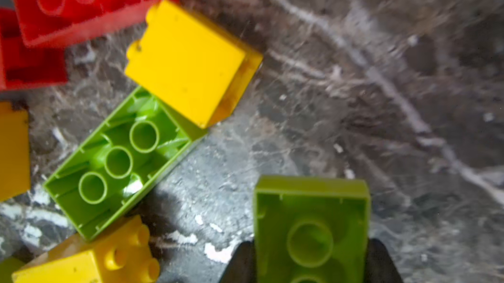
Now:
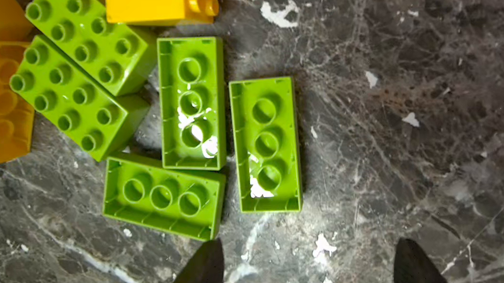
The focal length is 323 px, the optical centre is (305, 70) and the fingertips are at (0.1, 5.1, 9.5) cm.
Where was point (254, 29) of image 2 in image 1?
[203, 273]
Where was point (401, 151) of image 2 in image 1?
out of view
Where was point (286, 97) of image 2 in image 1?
out of view
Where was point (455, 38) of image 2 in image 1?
[411, 234]
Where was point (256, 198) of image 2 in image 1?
out of view
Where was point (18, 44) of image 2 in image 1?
out of view
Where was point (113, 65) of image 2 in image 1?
out of view
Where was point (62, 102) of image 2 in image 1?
out of view
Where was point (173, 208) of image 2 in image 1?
out of view
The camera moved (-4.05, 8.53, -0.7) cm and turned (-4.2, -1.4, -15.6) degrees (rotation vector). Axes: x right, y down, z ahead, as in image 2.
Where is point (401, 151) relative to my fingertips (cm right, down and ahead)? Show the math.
In image 1: out of view, so can't triangulate
Estimated depth: about 16.6 cm
Right of the camera: about 5.0 cm
Down from the camera: about 3.9 cm
From the fingertips = (right, down, depth) - fingertips = (5.0, 3.9, 16.6) - (0.1, 5.1, 9.5) = (4.9, -1.2, 7.1) cm
Between the fingers? no
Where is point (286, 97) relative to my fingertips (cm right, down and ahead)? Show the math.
In image 1: out of view, so can't triangulate
Estimated depth: about 16.3 cm
Right of the camera = (x - centre x) * depth / focal length = (286 - 305) * 16.3 / 323 = -1.0 cm
Down from the camera = (y - centre y) * depth / focal length = (97 - 70) * 16.3 / 323 = 1.4 cm
From the fingertips = (right, down, depth) - fingertips = (-1.0, 1.4, 16.3) - (0.1, 5.1, 9.5) = (-1.1, -3.7, 6.8) cm
Between the fingers? no
